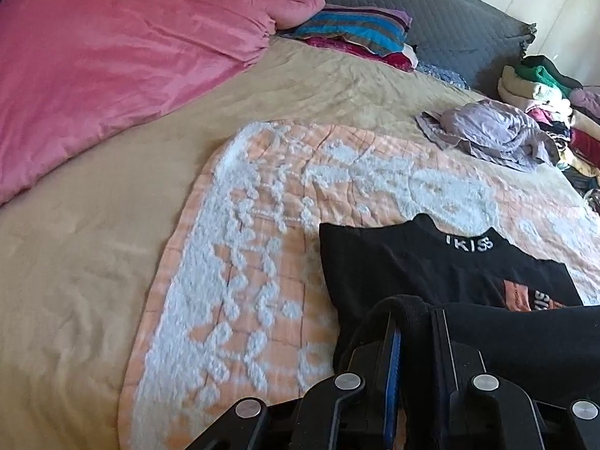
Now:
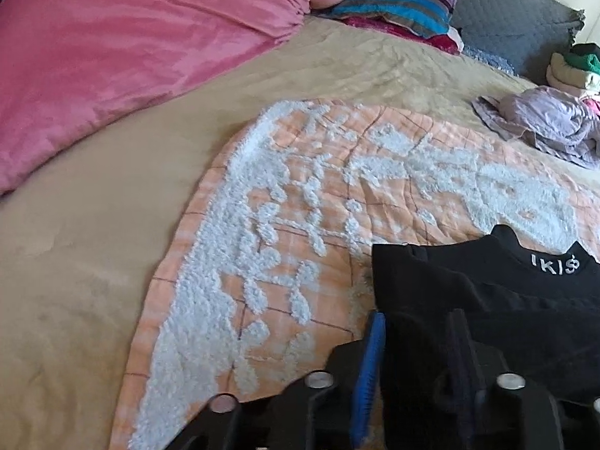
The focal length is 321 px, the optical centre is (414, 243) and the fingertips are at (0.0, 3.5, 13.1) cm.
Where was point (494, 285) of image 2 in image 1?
[410, 253]
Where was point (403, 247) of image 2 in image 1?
[342, 227]
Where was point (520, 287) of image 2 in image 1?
[433, 257]
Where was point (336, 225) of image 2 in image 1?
[294, 213]
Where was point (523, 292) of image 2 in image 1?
[435, 260]
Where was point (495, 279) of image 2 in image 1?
[412, 250]
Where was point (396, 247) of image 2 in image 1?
[337, 227]
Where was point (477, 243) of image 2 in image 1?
[400, 226]
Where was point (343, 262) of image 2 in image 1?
[299, 237]
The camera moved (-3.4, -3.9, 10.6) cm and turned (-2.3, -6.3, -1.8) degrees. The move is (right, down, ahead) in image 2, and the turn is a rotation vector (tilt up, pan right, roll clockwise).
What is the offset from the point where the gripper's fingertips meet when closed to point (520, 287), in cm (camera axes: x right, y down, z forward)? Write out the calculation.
Same point in image 1: (433, 257)
Lens distortion: too large to triangulate
Depth by eye ≈ 29.5 cm
Right of the camera ≈ 10.2 cm
Down from the camera ≈ 4.2 cm
Offset = (right, down, depth) - fingertips = (10.2, 4.2, 29.5) - (0.0, 3.5, 13.1) = (10.2, 0.7, 16.4) cm
Would the fingertips close on that exact spot? no
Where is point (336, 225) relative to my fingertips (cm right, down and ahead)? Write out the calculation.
Same point in image 1: (294, 213)
Lens distortion: small
Corrected for the turn = (294, 213) rotated by (2.3, 6.3, 1.8) degrees = (333, 198)
Shift in y = 198 - 225 = -27 px
Pixels from centre = 198 - 243 = -45 px
Depth = (focal length * move down - pixels from centre * move ahead) / shift = (321 * (-3.9) - (-45) * 10.6) / (-27) = (-1251.9 - (-477)) / (-27) = -774.9 / (-27) = 28.7 cm
Right of the camera ≈ -7.1 cm
Down from the camera ≈ -1.7 cm
Offset = (right, down, depth) - fingertips = (-7.1, -1.7, 28.7) - (0.0, 3.5, 13.1) = (-7.1, -5.2, 15.6) cm
Would the fingertips close on that exact spot? no
